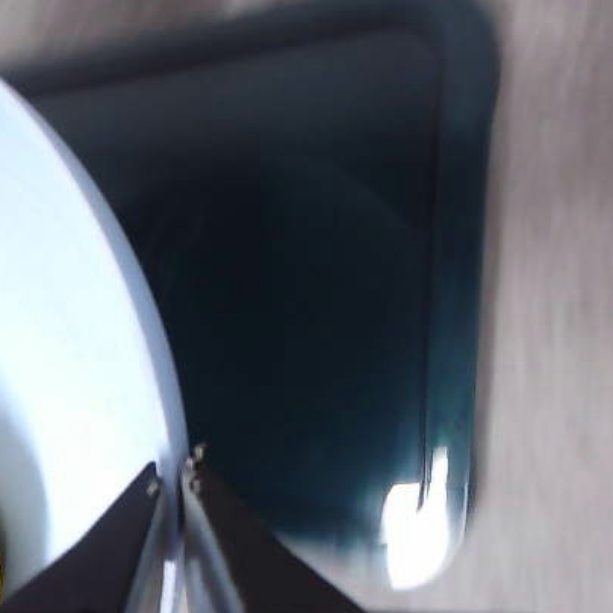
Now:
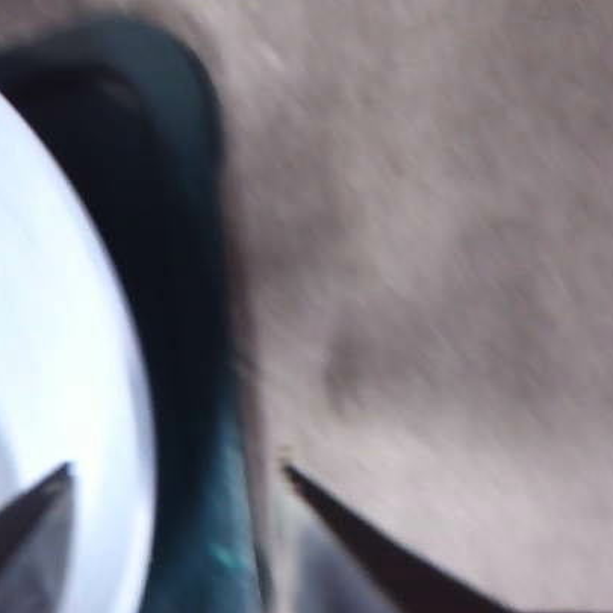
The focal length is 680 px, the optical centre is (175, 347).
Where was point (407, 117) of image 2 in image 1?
out of view
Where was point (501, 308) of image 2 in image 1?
out of view
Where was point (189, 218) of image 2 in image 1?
[461, 157]
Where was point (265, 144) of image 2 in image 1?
[540, 101]
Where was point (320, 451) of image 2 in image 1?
[546, 371]
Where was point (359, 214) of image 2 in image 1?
out of view
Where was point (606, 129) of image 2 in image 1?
out of view
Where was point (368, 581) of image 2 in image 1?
on the gripper
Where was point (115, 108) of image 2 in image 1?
[408, 62]
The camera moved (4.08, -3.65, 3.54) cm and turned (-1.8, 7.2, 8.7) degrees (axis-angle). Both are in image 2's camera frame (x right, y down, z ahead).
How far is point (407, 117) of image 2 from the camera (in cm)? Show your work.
In image 1: out of view, so can't triangulate
Depth by eye ≈ 13.6 cm
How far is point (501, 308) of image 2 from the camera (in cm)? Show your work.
In image 1: out of view, so can't triangulate
Depth by eye ≈ 13.5 cm
